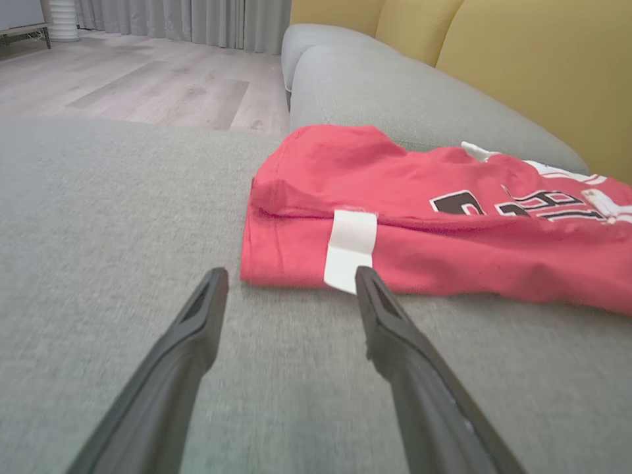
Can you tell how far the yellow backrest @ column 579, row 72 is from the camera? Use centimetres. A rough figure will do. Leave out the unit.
78

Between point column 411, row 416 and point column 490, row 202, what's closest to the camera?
point column 411, row 416

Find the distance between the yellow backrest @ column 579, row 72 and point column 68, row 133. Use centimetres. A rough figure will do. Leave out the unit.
101

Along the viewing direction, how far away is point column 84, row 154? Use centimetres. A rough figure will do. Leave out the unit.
26

